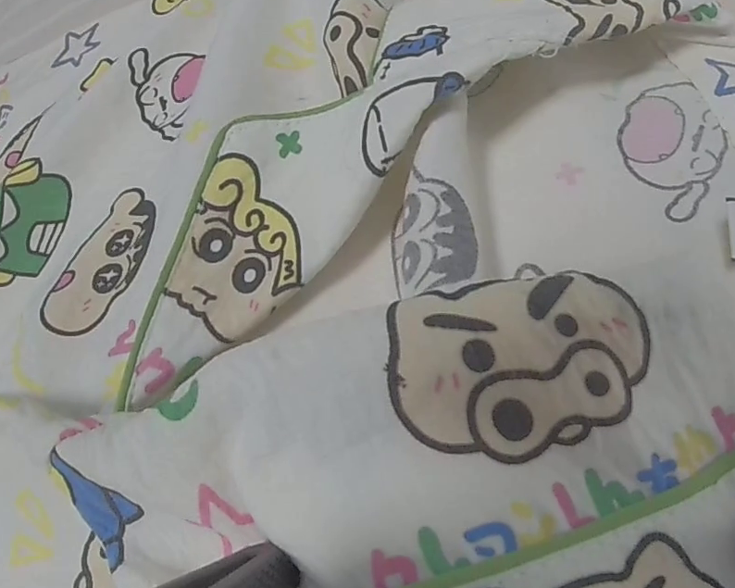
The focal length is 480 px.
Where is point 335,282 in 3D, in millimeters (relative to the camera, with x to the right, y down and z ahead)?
(-8, -3, 122)

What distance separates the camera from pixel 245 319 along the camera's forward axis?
0.397ft

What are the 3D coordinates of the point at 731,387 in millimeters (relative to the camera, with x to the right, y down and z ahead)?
(63, 17, 67)

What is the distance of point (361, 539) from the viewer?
0.071 meters

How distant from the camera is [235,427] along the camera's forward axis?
3.44 inches

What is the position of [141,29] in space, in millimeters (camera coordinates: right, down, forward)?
(-116, -125, 217)

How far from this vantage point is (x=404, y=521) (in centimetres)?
7.0

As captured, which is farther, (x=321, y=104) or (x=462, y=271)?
(x=321, y=104)

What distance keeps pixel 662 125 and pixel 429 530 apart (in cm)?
12.6

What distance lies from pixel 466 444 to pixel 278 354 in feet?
0.125

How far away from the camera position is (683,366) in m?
0.071

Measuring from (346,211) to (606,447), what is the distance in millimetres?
81

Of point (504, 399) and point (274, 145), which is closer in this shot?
point (504, 399)

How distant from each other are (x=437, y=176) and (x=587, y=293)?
0.047 meters

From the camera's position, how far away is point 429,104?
0.111 m

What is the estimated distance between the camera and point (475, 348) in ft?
0.262

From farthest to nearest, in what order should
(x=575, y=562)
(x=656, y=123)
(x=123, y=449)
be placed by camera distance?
(x=656, y=123) → (x=123, y=449) → (x=575, y=562)

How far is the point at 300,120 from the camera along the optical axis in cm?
13.4

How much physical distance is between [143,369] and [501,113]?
0.118m

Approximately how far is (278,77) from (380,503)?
127 mm

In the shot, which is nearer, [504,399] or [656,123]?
[504,399]

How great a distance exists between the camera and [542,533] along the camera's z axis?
6.4 cm

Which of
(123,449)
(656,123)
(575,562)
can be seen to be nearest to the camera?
(575,562)
